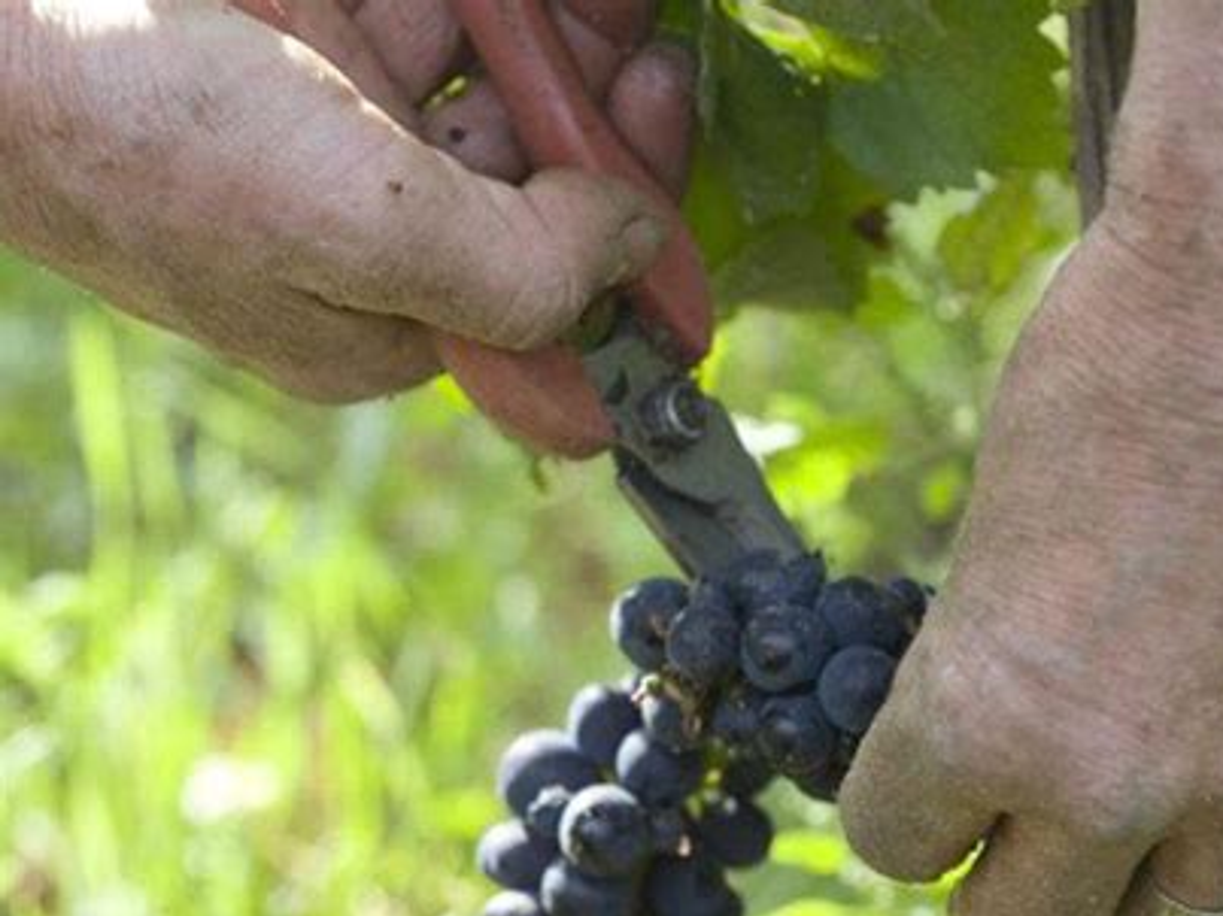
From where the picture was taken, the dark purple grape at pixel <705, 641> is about 77.8cm away.
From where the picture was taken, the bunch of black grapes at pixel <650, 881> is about 86.1cm away.
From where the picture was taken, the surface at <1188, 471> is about 70.5cm away.
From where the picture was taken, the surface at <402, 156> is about 76.7cm away.
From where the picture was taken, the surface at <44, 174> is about 78.1cm away.
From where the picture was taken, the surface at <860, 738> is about 76.9cm away.
